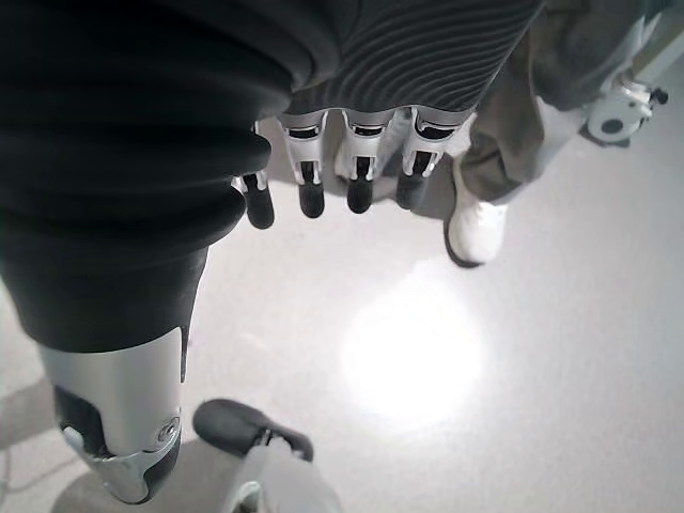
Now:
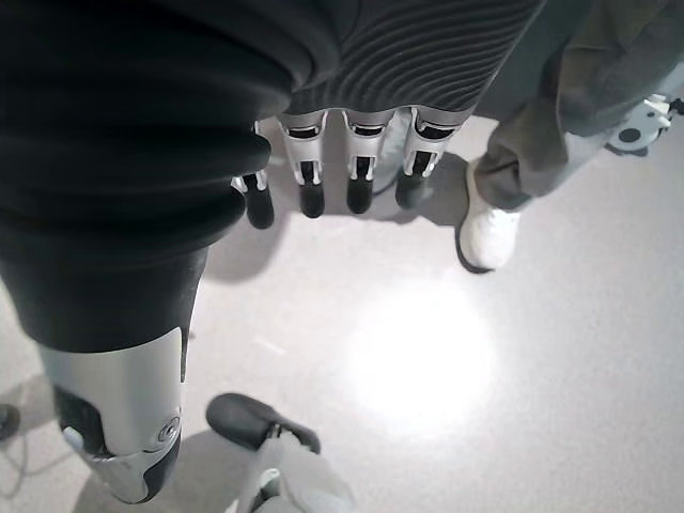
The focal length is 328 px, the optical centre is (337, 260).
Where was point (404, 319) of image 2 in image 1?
[395, 316]
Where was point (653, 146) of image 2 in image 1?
[635, 136]
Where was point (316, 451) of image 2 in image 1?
[308, 456]
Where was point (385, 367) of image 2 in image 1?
[377, 365]
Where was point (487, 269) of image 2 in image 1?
[477, 264]
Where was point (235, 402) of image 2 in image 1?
[223, 408]
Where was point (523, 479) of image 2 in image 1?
[519, 474]
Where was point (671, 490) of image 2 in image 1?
[667, 479]
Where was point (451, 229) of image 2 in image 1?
[440, 223]
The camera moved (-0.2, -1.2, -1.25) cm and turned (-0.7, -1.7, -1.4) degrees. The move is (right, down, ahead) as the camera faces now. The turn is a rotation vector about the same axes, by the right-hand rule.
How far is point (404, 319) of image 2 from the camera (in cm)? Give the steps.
In image 1: (395, 316)
Lens distortion: small
Corrected for the turn = (395, 316) rotated by (0.7, 1.7, 1.4) degrees = (404, 314)
Disparity in y = 314 - 319 = -5 px, too small to triangulate
Estimated depth ~ 62.8 cm
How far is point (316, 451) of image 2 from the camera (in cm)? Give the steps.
In image 1: (308, 456)
Lens distortion: small
Corrected for the turn = (308, 456) rotated by (0.7, 1.7, 1.4) degrees = (313, 450)
Disparity in x = 313 - 316 = -3 px, too small to triangulate
Estimated depth ~ 54.7 cm
